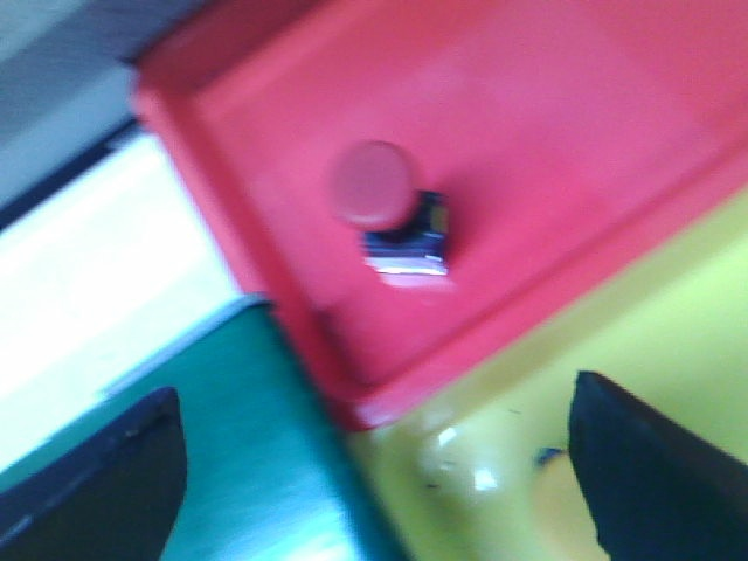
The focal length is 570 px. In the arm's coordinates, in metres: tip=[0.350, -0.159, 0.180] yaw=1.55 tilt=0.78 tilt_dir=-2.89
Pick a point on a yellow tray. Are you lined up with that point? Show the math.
Yellow tray: pixel (465, 493)
Going straight down, the gripper lands at: (478, 468)
Offset right in the image ≈ -0.007 m
Offset up in the image ≈ -0.011 m
Image right, in the arm's axes = (cos(yaw), sin(yaw)) = (cos(1.55), sin(1.55)) = (0.021, 1.000)
Image up, in the arm's axes = (-sin(yaw), cos(yaw)) = (-1.000, 0.021)
Move = offset right · image right + offset up · image up = -0.007 · (0.021, 1.000) + (-0.011) · (-1.000, 0.021) = (0.011, -0.007) m
Target = tip + move = (0.350, -0.159) + (0.011, -0.007) = (0.361, -0.166) m
Distance to move = √(0.011² + (-0.007)²) = 0.013 m
Lined up (within 0.02 m)? 0.013 < 0.02, so yes
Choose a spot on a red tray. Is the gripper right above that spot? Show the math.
Red tray: pixel (577, 129)
Going straight down, the gripper lands at: (478, 468)
Offset right in the image ≈ 0.066 m
Offset up in the image ≈ 0.160 m
Image right, in the arm's axes = (cos(yaw), sin(yaw)) = (cos(1.55), sin(1.55)) = (0.021, 1.000)
Image up, in the arm's axes = (-sin(yaw), cos(yaw)) = (-1.000, 0.021)
Move = offset right · image right + offset up · image up = 0.066 · (0.021, 1.000) + 0.160 · (-1.000, 0.021) = (-0.159, 0.069) m
Target = tip + move = (0.350, -0.159) + (-0.159, 0.069) = (0.191, -0.090) m
Distance to move = √((-0.159)² + 0.069²) = 0.173 m
Lined up (within 0.02 m)? 0.173 ≥ 0.02, so no
